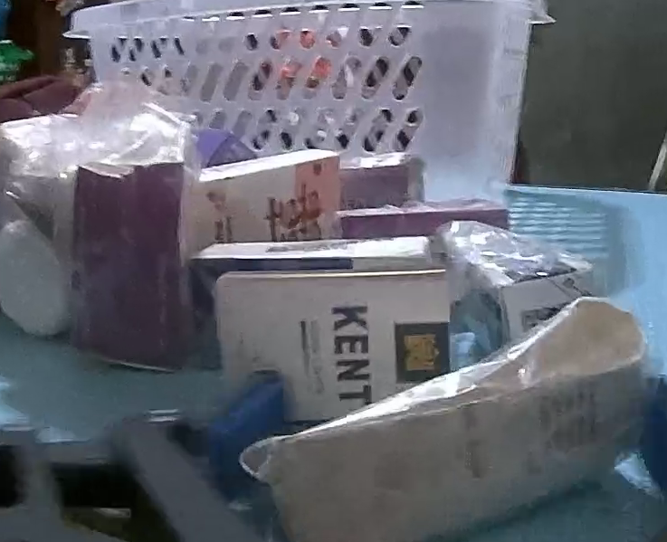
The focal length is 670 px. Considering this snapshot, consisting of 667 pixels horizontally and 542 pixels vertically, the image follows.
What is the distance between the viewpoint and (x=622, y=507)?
0.376 ft

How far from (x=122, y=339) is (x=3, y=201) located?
3.44 inches

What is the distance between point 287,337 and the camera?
0.160 meters

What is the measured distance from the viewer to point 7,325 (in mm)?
242

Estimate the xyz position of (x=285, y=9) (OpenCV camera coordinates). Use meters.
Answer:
(-0.028, -0.131, 0.324)

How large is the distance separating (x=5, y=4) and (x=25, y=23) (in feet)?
0.511

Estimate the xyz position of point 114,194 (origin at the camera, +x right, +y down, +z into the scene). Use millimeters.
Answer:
(-60, -20, 176)

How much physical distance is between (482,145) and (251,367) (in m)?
0.218

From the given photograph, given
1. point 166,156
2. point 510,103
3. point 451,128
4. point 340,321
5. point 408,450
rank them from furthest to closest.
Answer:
point 510,103 → point 451,128 → point 166,156 → point 340,321 → point 408,450

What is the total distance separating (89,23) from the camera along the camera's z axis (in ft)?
1.251

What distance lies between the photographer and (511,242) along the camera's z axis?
184mm

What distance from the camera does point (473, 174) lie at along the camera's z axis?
0.342 metres

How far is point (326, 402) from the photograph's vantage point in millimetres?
163

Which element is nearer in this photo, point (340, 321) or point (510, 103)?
point (340, 321)

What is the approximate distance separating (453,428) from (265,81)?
276 millimetres

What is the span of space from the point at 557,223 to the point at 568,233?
0.025 metres

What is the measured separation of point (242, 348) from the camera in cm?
16.1

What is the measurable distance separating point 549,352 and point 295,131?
0.850 ft

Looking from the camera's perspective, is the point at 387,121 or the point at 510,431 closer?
the point at 510,431

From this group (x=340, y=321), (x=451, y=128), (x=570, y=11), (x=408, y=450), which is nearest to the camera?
(x=408, y=450)

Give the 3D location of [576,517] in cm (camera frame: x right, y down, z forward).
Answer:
(4.4, 4.7, 11.5)

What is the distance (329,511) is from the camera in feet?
0.341
